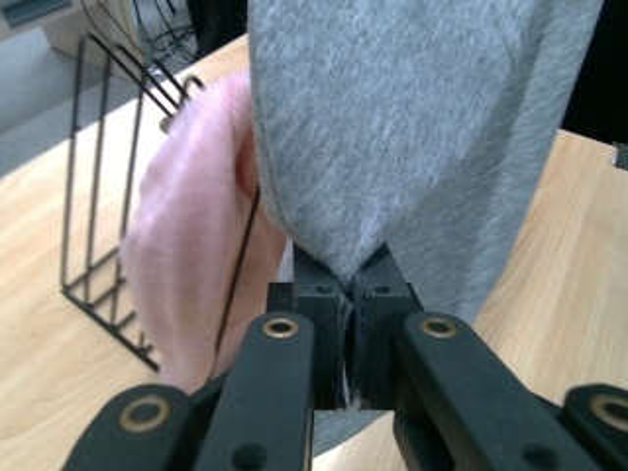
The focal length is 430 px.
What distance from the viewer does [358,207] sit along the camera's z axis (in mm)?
94

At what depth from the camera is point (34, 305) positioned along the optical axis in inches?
12.94

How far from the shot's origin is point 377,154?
0.306ft

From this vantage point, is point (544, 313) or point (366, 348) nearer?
point (366, 348)

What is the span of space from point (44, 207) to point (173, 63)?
1536 millimetres

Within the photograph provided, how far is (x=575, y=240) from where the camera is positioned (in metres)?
0.403

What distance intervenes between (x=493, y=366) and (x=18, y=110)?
182.7cm

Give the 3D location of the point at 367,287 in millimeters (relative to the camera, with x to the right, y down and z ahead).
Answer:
(10, 10, 83)

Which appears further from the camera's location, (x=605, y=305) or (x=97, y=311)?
(x=605, y=305)

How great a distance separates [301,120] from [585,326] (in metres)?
0.351

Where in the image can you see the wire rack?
(118, 197)

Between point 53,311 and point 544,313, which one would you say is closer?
point 53,311

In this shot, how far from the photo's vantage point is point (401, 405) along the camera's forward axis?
0.253 ft

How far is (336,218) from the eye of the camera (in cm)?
9.3

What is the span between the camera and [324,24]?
82 mm

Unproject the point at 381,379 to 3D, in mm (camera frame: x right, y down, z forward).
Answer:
(13, 28, 82)

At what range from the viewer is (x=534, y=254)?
0.390 meters

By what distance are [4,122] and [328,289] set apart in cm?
175.4
